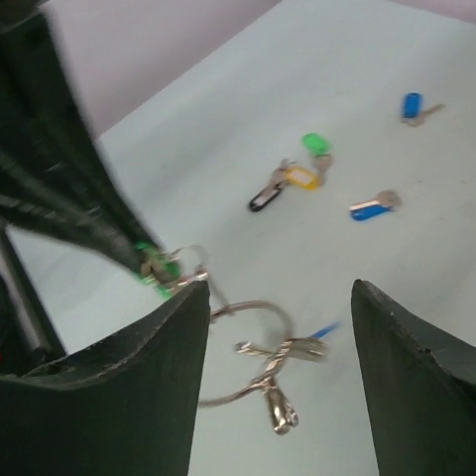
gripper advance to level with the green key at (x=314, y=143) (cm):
37.2
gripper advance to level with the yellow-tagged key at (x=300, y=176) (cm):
31.9
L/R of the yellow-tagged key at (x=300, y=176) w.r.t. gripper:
right
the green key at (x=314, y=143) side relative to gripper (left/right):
right
